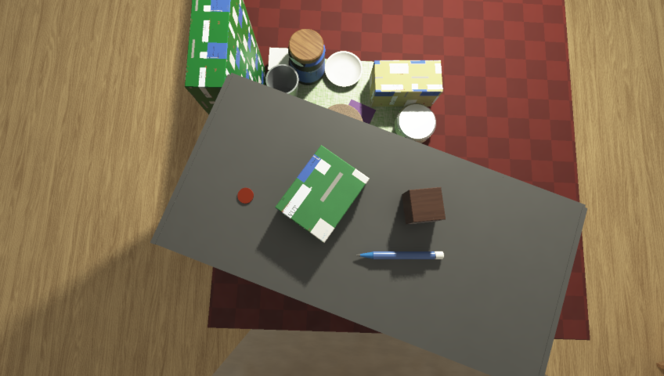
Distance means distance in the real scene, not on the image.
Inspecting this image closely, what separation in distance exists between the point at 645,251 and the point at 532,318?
1.38m

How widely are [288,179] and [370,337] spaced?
933 millimetres

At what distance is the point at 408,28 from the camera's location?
833 millimetres

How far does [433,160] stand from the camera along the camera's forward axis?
0.44 m

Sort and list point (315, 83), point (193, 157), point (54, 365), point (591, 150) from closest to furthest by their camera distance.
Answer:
point (193, 157) → point (315, 83) → point (54, 365) → point (591, 150)

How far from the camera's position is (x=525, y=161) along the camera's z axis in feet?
2.59

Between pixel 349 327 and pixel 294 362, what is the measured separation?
10.93 inches

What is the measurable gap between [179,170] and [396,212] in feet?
3.81

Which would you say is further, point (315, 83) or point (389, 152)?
point (315, 83)

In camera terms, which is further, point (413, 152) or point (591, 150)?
point (591, 150)

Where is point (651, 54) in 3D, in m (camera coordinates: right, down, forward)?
(1.356, -0.567, 1.509)

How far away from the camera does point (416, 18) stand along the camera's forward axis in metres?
0.84

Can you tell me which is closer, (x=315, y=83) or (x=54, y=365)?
(x=315, y=83)

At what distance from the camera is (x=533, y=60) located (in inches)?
32.63

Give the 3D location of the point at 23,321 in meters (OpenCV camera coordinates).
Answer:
(-1.103, 0.477, 1.268)

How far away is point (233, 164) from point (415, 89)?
447 mm

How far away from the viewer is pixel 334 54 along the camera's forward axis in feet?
2.62

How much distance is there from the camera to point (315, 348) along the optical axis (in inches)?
40.54

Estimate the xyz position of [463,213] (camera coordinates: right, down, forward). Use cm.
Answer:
(15.8, 3.1, 42.9)

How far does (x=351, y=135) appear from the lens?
1.444 feet

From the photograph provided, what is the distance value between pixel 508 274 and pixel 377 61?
1.614ft

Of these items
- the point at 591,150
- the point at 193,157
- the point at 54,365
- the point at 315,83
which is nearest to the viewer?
the point at 193,157

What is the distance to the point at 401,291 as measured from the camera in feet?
1.35
